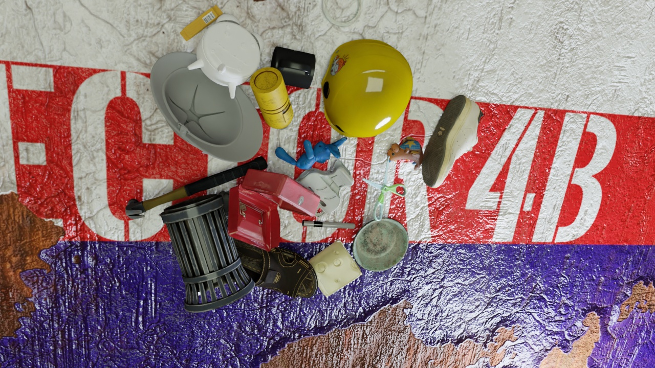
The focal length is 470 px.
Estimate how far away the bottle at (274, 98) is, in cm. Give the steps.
Edges: (261, 68), (284, 128)
Actual size parallel to the image plane ≈ 14.2 cm
Apparent size = √((284 − 261)² + (128 − 68)²) = 64 px
Distance from the camera = focal length × actual size / apparent size = 470 × 14.2 / 64 = 104.3 cm
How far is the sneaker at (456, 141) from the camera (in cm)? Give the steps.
Edges: (473, 101), (429, 186)
Actual size parallel to the image plane ≈ 24.6 cm
Apparent size = √((473 − 429)² + (186 − 101)²) = 96 px
Distance from the camera = focal length × actual size / apparent size = 470 × 24.6 / 96 = 120.4 cm
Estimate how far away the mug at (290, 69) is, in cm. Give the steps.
Edges: (270, 62), (314, 72)
Actual size parallel to the image plane ≈ 9.7 cm
Apparent size = √((314 − 270)² + (72 − 62)²) = 45 px
Distance from the camera = focal length × actual size / apparent size = 470 × 9.7 / 45 = 101.3 cm
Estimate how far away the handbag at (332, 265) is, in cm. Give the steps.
Edges: (318, 286), (354, 261)
Actual size parallel to the image plane ≈ 11.7 cm
Apparent size = √((354 − 318)² + (286 − 261)²) = 44 px
Distance from the camera = focal length × actual size / apparent size = 470 × 11.7 / 44 = 125.0 cm
